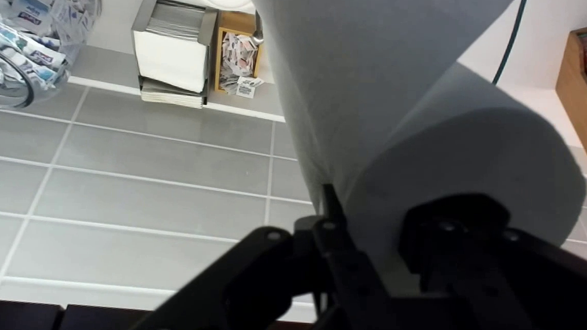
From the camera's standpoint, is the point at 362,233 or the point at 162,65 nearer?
the point at 362,233

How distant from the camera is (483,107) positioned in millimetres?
123

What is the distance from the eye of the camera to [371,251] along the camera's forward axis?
14.7 cm

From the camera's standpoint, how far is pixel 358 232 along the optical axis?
0.470 feet

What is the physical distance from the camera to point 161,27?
0.694 metres

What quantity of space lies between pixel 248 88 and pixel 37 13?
1.278 feet

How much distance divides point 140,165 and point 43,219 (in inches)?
7.20

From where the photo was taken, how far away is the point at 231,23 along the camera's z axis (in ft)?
2.406

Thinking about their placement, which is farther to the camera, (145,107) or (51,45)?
(145,107)

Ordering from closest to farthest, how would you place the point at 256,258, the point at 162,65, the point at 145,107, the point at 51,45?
the point at 256,258, the point at 51,45, the point at 162,65, the point at 145,107

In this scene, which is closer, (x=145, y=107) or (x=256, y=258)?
(x=256, y=258)

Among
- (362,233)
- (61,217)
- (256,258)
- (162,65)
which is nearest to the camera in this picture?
(256,258)

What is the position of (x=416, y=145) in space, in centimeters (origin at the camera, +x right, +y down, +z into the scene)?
(4.1, -0.7, 12.7)

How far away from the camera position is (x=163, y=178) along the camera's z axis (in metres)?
0.734

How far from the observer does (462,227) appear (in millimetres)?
127

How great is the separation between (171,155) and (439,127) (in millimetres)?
705

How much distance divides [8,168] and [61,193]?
0.340 feet

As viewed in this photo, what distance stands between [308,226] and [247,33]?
66.5cm

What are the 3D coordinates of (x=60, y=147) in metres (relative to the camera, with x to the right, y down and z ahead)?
(-0.440, -0.033, 0.716)

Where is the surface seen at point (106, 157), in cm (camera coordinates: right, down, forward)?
(-36.1, -1.5, 72.8)

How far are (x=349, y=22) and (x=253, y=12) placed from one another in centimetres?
64.8

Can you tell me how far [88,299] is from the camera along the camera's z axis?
595mm

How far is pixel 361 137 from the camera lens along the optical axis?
0.138 meters
